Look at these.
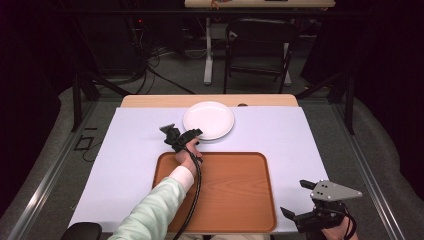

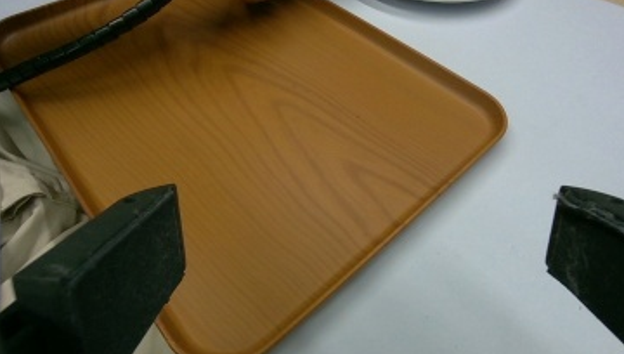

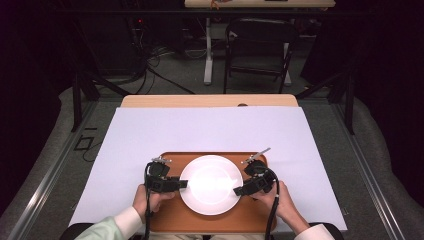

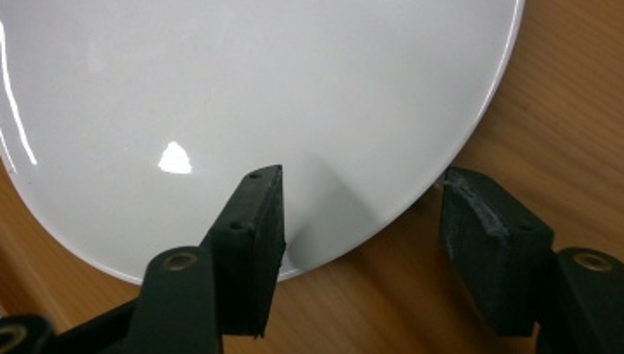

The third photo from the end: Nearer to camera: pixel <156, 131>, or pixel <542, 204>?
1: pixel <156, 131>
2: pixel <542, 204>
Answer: 2
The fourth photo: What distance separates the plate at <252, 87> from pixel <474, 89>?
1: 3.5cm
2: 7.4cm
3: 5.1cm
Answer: 2
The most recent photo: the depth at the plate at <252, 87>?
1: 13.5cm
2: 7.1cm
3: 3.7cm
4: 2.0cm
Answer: 1
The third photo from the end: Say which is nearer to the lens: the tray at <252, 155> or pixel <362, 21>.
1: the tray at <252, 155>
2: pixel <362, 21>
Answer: 1
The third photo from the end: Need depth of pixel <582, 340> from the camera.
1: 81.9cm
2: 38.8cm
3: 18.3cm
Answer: 3
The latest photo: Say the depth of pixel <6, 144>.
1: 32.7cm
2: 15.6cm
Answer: 2
